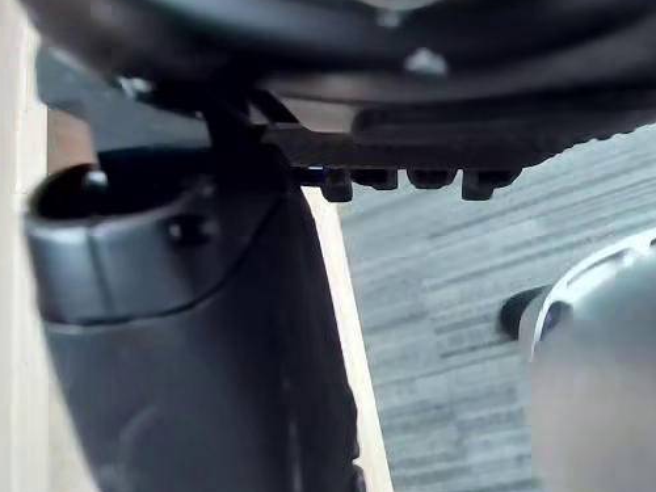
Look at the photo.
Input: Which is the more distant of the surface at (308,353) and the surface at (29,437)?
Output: The surface at (29,437)
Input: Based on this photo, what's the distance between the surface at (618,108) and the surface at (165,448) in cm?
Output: ~7.9 centimeters
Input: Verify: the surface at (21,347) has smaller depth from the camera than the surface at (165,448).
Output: No
